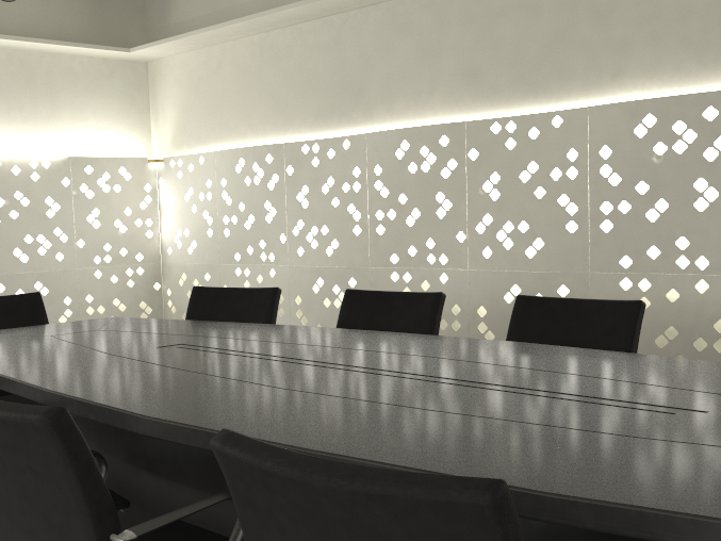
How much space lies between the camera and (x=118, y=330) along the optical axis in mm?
3157

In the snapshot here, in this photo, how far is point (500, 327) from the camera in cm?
414

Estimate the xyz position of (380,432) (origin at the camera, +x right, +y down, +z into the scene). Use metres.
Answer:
(0.03, 0.27, 1.58)

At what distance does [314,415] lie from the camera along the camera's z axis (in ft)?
5.68

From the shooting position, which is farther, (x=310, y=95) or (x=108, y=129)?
(x=108, y=129)

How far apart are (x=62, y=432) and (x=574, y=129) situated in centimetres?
292

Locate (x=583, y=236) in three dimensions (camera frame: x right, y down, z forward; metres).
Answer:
(0.88, -0.13, 3.84)

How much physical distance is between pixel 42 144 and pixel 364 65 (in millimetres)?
2034

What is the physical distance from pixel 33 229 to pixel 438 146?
241 centimetres

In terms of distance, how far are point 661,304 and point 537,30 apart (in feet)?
4.09

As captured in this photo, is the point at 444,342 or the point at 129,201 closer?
the point at 444,342

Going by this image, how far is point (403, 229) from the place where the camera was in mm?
4503

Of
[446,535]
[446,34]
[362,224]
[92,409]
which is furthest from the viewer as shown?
[362,224]

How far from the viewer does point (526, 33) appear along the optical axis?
4.05 metres

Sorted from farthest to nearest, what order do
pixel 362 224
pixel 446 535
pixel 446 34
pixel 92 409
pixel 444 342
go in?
pixel 362 224 → pixel 446 34 → pixel 444 342 → pixel 92 409 → pixel 446 535

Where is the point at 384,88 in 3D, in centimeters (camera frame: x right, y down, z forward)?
(12, -87, 461)

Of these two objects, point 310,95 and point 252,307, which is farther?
point 310,95

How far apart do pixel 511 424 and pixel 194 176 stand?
425 cm

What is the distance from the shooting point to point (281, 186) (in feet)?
16.6

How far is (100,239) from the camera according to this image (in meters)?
5.57

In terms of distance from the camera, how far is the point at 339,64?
189 inches

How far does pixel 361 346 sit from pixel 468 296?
1705 millimetres

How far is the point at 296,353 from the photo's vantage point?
2.53 meters
